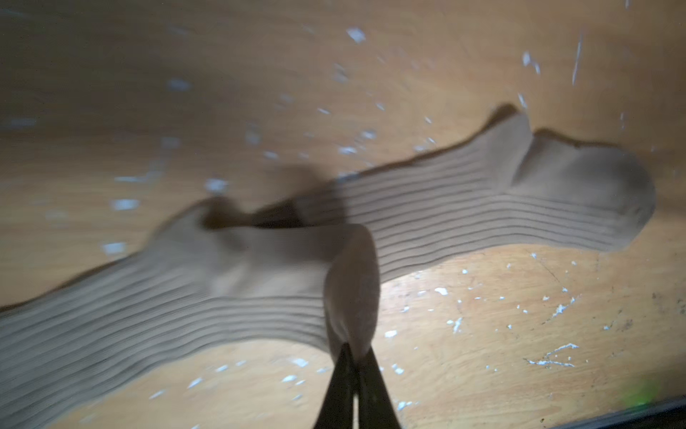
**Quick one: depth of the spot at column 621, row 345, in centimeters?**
~23.7 cm

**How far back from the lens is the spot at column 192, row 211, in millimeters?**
~142 mm

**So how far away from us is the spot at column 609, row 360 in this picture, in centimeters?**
~23.8 cm

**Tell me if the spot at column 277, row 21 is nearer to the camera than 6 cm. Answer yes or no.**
No

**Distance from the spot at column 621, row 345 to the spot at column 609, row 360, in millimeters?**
~19 mm

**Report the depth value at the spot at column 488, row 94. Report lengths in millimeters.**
~162 mm

